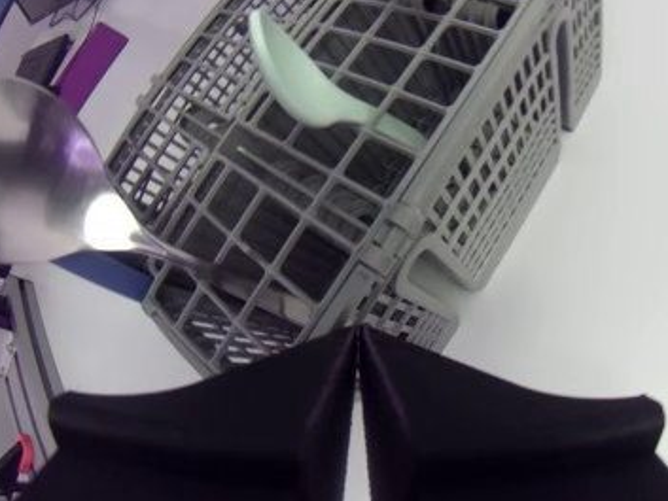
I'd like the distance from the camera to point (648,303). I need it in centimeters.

16 centimeters

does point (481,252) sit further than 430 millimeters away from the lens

no

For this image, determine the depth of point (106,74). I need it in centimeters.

52 centimeters

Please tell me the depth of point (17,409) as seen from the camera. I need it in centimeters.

33 centimeters

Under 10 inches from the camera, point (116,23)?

no

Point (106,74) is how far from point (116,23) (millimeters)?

158 millimeters

